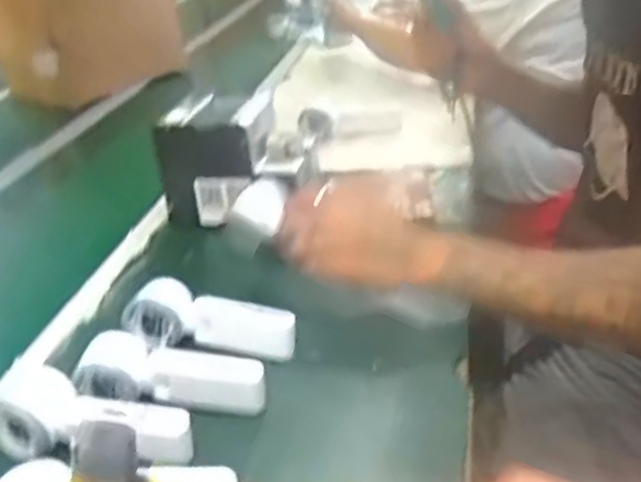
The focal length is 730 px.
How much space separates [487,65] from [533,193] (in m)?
0.685

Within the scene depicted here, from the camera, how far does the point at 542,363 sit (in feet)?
2.911

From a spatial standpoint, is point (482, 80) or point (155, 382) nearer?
point (155, 382)

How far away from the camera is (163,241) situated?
94.6cm

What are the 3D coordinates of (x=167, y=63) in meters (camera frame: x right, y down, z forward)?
(-0.354, -0.409, 1.685)

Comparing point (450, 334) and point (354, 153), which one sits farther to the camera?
point (354, 153)

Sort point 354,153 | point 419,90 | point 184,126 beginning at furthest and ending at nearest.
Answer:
point 419,90 → point 354,153 → point 184,126

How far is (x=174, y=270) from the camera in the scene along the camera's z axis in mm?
945

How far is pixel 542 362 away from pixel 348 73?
35.59 inches

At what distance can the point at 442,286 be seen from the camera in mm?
710

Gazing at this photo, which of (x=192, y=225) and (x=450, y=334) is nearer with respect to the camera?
(x=450, y=334)

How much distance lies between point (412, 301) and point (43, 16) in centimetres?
121.7

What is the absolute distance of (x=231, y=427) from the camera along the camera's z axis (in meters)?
0.626

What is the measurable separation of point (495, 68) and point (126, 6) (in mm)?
941

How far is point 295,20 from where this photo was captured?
6.766 feet

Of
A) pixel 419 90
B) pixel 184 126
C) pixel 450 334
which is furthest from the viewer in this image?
pixel 419 90

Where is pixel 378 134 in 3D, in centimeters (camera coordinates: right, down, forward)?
(9.4, -17.3, 118.9)

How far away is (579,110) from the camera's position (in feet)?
3.282

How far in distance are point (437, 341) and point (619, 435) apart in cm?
28.6

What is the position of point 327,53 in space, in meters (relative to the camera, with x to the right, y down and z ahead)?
(0.015, -0.413, 1.614)

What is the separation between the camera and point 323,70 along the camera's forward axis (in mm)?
1620

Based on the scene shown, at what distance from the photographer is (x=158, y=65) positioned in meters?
1.686

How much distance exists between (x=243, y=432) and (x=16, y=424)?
0.184 m
